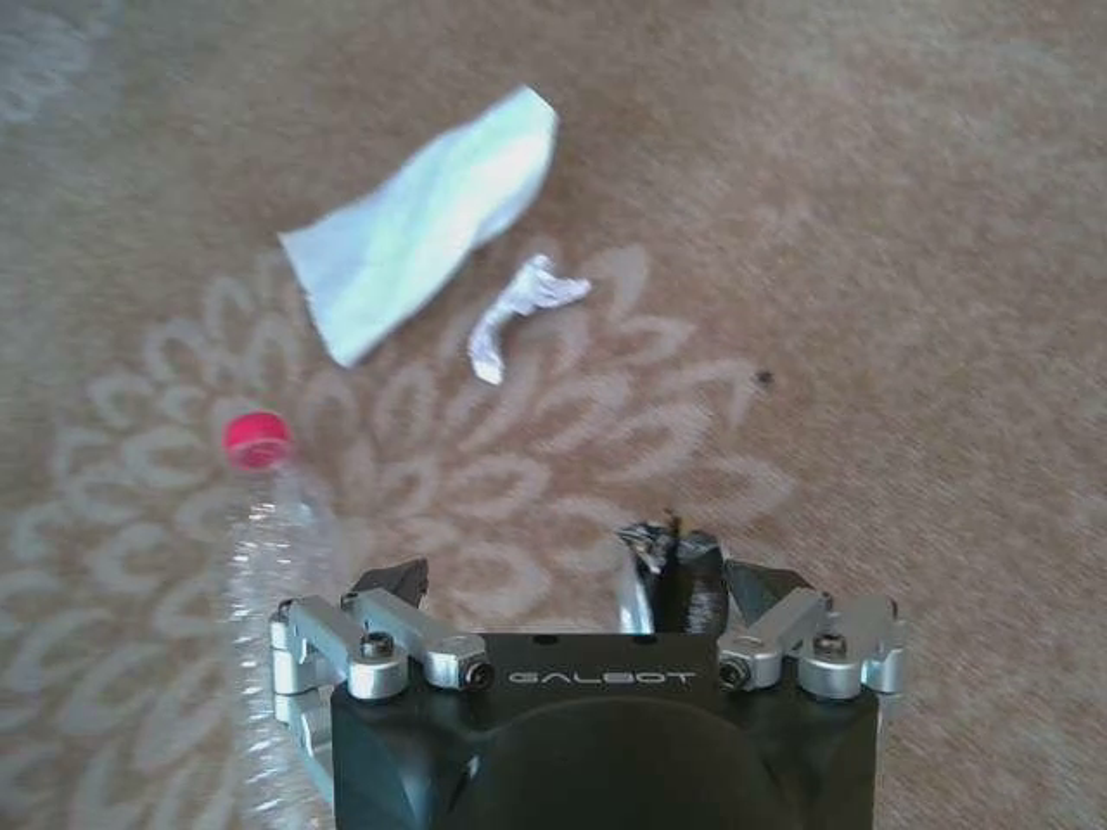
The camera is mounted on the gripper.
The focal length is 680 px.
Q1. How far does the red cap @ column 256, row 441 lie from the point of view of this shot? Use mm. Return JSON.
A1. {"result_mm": 338}

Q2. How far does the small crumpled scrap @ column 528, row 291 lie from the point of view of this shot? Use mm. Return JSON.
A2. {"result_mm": 375}

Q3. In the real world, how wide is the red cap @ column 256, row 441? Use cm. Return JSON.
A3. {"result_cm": 3.3}

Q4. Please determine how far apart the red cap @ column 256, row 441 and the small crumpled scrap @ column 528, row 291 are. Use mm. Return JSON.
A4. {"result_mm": 162}

